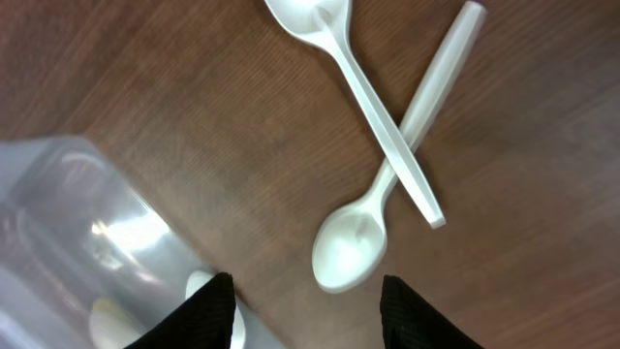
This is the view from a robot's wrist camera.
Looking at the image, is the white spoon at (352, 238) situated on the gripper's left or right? right
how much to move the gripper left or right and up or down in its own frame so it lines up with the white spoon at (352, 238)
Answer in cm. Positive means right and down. (2.5, 3.7)
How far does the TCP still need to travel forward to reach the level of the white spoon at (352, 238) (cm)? 7.5
